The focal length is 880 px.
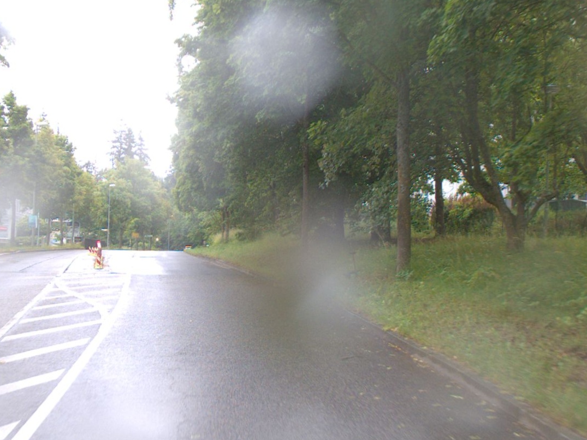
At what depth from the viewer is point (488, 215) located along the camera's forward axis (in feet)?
141

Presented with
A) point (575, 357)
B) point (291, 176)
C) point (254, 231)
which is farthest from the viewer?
point (254, 231)

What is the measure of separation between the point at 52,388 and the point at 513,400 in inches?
155

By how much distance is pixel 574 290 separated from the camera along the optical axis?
1163 cm

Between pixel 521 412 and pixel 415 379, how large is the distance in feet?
5.44

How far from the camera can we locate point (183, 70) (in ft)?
130

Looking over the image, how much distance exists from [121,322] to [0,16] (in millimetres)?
14260

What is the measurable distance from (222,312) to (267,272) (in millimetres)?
11159

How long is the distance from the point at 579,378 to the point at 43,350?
5.63m

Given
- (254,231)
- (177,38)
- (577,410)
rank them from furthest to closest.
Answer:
(254,231) → (177,38) → (577,410)

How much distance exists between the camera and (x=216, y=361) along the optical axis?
31.3ft

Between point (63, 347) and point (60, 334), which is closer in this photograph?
point (63, 347)

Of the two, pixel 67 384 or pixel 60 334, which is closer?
pixel 67 384

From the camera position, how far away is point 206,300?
52.8 feet

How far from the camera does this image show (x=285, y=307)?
15617 millimetres

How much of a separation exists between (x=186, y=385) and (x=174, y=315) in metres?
5.92

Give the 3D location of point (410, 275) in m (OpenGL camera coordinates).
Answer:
(2.27, -1.04, -17.48)

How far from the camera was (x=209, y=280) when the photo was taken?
74.0 ft

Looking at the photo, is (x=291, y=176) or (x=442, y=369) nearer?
(x=442, y=369)

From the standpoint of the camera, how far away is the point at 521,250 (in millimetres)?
19089

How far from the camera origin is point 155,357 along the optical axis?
9503 millimetres

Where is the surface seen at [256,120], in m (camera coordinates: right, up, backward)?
(-1.26, 3.25, -30.33)

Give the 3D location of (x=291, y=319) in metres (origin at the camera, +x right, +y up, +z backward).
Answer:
(-0.03, -1.44, -13.54)
